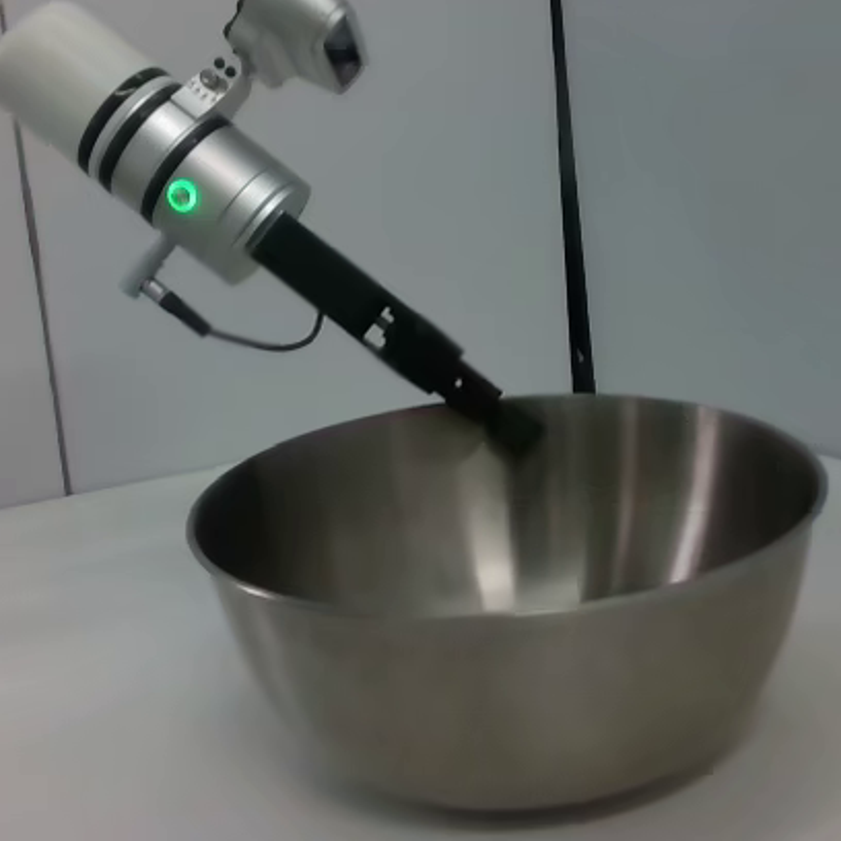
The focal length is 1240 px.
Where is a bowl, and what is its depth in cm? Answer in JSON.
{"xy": [483, 629], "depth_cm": 35.4}
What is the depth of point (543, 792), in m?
0.387
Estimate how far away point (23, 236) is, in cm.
83.0
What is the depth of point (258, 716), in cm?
49.5
